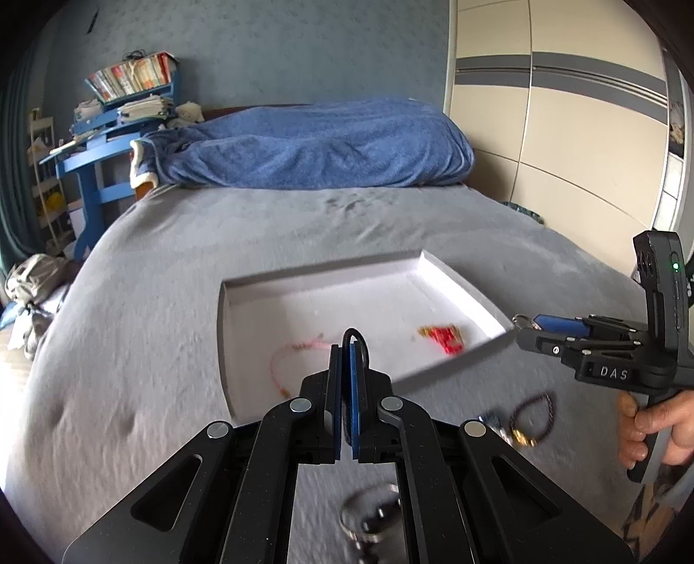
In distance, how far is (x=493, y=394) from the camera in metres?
0.220

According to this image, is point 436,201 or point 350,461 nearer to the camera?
point 350,461

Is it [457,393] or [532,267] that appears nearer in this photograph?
[457,393]

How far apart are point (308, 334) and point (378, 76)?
6.232 ft

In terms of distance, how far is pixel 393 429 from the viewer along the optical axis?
6.6 centimetres

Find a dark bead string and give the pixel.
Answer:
(533, 411)

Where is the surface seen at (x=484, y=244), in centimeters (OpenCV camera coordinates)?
(30.7, -9.5, 53.9)

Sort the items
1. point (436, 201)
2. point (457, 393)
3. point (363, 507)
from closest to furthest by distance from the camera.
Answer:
point (363, 507)
point (457, 393)
point (436, 201)

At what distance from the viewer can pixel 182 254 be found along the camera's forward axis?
41.8cm

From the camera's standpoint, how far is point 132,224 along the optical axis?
465 millimetres

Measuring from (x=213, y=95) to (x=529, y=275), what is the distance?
1800 millimetres

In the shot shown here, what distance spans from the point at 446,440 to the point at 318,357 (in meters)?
0.201

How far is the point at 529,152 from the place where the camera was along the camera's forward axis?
1131 millimetres

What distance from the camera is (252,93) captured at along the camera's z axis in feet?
4.119

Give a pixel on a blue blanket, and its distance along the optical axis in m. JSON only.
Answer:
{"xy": [312, 147], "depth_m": 0.877}

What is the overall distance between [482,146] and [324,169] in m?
1.276

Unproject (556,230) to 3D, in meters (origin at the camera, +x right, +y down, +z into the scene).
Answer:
(1.128, -0.304, 1.091)

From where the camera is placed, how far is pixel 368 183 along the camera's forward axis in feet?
3.060

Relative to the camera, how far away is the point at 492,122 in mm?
1316

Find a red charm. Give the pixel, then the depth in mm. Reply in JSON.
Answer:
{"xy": [444, 336], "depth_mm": 270}

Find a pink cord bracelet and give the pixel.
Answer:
[276,358]

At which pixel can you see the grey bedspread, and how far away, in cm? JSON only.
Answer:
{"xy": [129, 347], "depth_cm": 22.7}

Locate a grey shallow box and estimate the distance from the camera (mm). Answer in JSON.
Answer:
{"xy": [226, 347], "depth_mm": 227}
